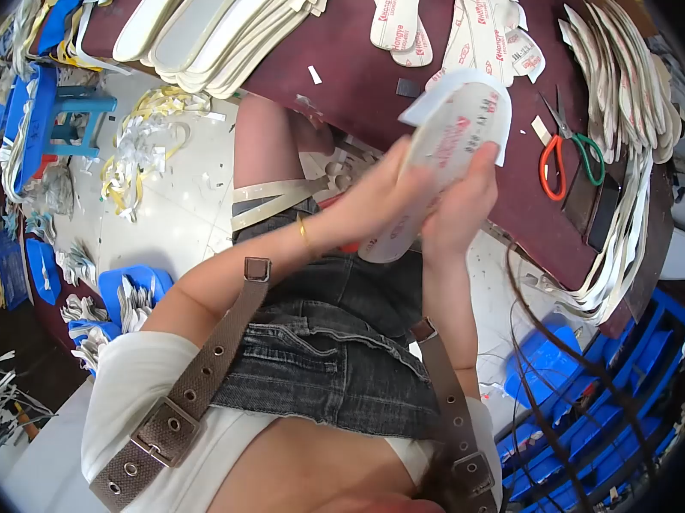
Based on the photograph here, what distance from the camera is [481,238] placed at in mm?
1045

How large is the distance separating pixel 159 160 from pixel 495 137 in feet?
4.231

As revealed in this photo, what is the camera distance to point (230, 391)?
0.490 feet

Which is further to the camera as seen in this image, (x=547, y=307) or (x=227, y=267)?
(x=547, y=307)

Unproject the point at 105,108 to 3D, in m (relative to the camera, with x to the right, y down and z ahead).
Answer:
(-1.316, -0.829, 0.825)

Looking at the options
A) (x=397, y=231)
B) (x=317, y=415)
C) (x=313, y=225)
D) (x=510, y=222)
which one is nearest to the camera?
(x=317, y=415)

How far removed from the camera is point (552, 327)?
118.2 cm

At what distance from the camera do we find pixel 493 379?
1288 mm

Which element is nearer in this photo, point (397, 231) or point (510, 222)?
point (397, 231)

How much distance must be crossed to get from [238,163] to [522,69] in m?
0.495

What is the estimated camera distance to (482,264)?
1080 mm

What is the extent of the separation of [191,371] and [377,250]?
235 millimetres

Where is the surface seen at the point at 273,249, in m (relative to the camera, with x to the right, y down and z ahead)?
(-0.069, -0.007, 0.260)

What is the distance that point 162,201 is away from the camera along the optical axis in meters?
1.020

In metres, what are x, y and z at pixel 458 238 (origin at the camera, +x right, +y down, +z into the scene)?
(0.109, -0.016, 0.230)

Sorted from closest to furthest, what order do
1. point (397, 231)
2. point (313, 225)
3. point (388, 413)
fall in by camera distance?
point (388, 413), point (313, 225), point (397, 231)

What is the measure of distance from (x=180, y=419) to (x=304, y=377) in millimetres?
97

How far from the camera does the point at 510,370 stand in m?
1.256

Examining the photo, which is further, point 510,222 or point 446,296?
point 510,222

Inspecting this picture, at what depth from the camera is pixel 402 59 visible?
0.866 ft

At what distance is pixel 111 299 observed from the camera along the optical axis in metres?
1.069

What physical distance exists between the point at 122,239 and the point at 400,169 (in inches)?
60.30

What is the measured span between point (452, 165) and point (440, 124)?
42mm
